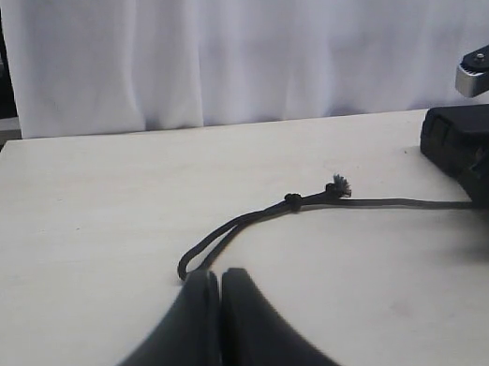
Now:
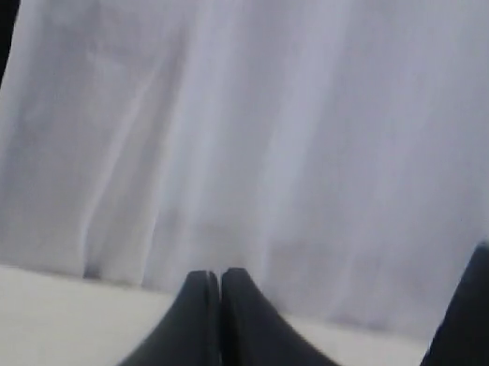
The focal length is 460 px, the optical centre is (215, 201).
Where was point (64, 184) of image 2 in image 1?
[92, 39]
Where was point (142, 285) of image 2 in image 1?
[205, 126]
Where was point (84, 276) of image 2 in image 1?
[146, 129]
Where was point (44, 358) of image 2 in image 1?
[131, 209]
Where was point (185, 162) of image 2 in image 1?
out of view
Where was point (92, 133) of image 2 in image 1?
out of view
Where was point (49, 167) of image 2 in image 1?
[70, 23]
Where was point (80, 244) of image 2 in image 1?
[130, 99]
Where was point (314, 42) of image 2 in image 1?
out of view
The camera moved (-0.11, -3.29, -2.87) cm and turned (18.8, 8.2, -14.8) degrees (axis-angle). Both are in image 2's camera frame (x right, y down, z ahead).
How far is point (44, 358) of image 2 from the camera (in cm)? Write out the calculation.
In image 1: (131, 209)
Lens distortion: small
With the camera's turn undone = (131, 209) rotated by (-18.8, -8.2, 14.8) degrees = (34, 335)
Disparity in y = 335 - 358 = -23 px
Pixels from centre = 335 - 201 = 134 px
Depth = (focal length × move down - pixels from centre × move ahead) / disparity = (460 × (-3.29) - 134 × (-2.87)) / (-23) = (-1513.4 - (-384.58)) / (-23) = -1128.82 / (-23) = 49.1 cm
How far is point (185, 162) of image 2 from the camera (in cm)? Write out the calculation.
In image 1: out of view, so can't triangulate
Estimated depth ≈ 66.2 cm
